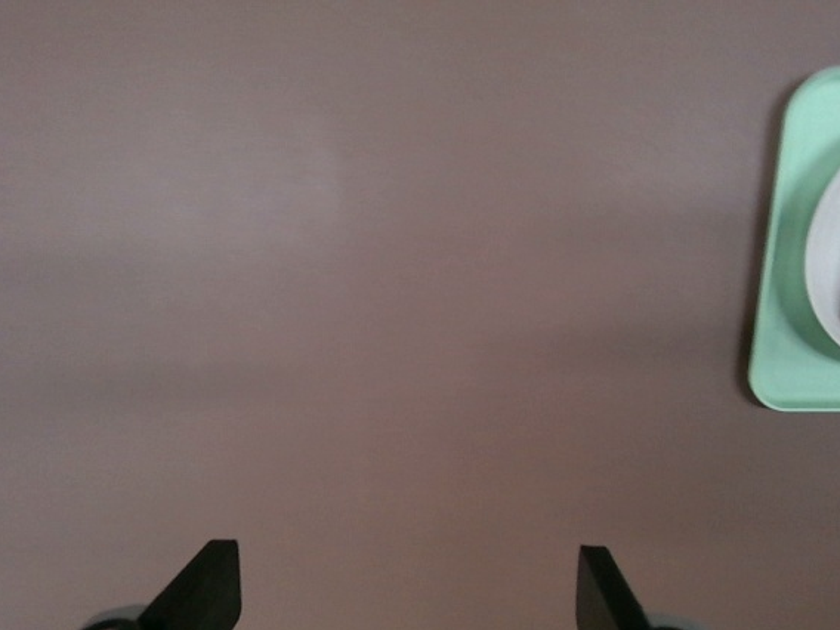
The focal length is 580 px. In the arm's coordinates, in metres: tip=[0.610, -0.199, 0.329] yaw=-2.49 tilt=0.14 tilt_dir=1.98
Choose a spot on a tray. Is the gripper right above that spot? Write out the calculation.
Tray: at (772, 295)
Where the gripper would land: (445, 347)
Gap right in the picture ≈ 0.266 m
Gap up in the picture ≈ 0.041 m
Picture right, in the arm's axes = (cos(yaw), sin(yaw)) = (cos(-2.49), sin(-2.49)) = (-0.795, -0.606)
Picture up, in the arm's axes = (-sin(yaw), cos(yaw)) = (0.606, -0.795)
Move = gap right × picture right + gap up × picture up = 0.266 × (-0.795, -0.606) + 0.041 × (0.606, -0.795) = (-0.187, -0.194) m
New position = tip + move = (0.610, -0.199) + (-0.187, -0.194) = (0.423, -0.393) m
Distance to move = √((-0.187)² + (-0.194)²) = 0.269 m
Lined up (within 0.02 m)? 0.269 ≥ 0.02, so no
